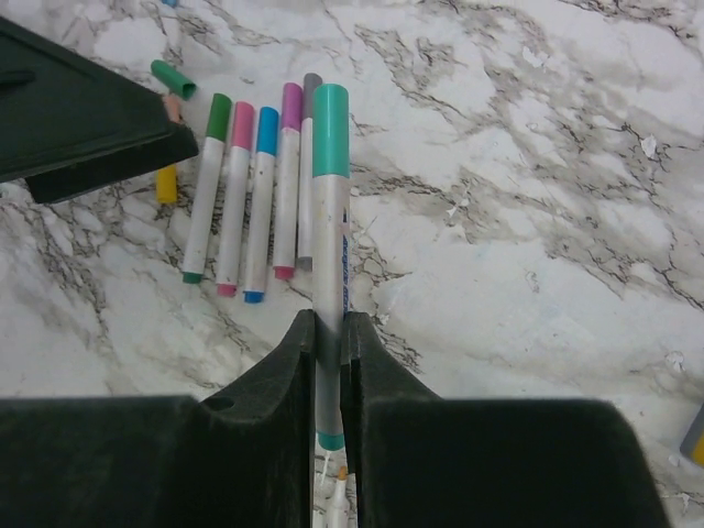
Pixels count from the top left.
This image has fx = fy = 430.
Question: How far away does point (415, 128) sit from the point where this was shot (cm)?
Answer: 26.7 cm

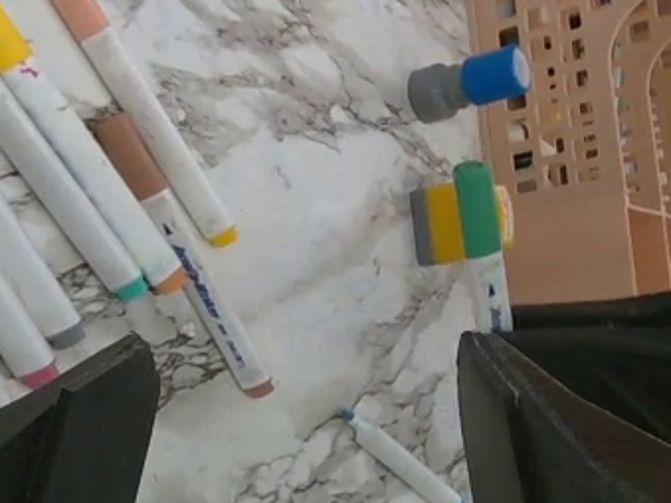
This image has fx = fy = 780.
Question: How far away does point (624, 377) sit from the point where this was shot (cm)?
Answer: 24.7 cm

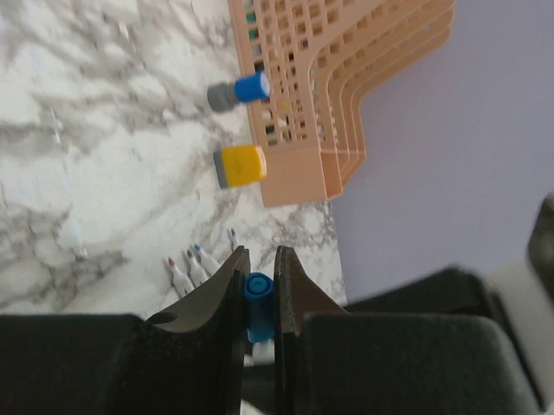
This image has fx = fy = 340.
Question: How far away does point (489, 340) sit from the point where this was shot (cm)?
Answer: 3.3 cm

